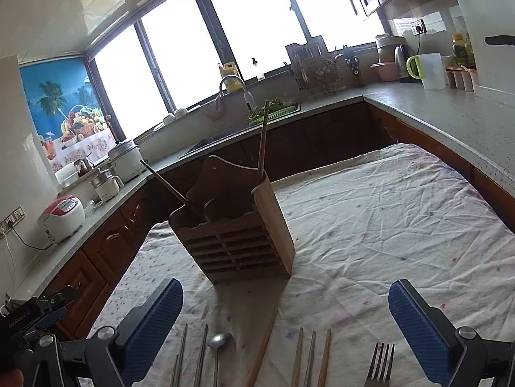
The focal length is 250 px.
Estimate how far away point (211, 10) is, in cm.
152.8
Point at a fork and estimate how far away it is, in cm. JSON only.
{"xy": [376, 386], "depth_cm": 17.7}
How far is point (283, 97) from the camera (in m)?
1.67
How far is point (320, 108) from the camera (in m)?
1.21
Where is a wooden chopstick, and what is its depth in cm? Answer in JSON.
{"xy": [297, 360], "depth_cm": 23.3}
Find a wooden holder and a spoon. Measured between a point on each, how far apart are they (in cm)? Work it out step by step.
Wooden holder: at (243, 239), depth: about 33.0 cm
Spoon: at (218, 340), depth: about 28.2 cm
Difference in the image plane: about 13.1 cm
Depth difference = 33.0 - 28.2 = 4.8 cm
Total distance = sqrt(difference in the image plane^2 + depth difference^2) = sqrt(13.1^2 + 4.8^2) = 14.0 cm
